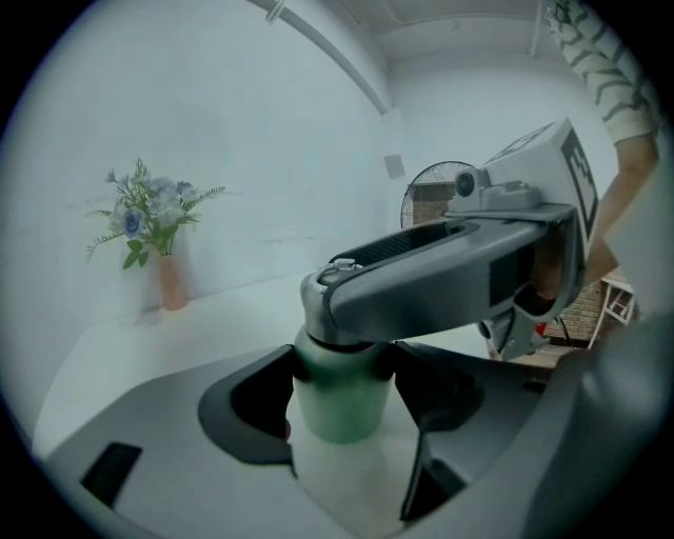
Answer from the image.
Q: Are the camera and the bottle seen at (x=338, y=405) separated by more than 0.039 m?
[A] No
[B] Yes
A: [B] Yes
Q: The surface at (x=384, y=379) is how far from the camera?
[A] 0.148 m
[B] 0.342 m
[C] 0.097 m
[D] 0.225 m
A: [C] 0.097 m
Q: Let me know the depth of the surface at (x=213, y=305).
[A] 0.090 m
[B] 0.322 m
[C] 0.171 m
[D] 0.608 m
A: [B] 0.322 m
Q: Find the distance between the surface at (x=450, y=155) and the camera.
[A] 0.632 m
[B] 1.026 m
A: [B] 1.026 m
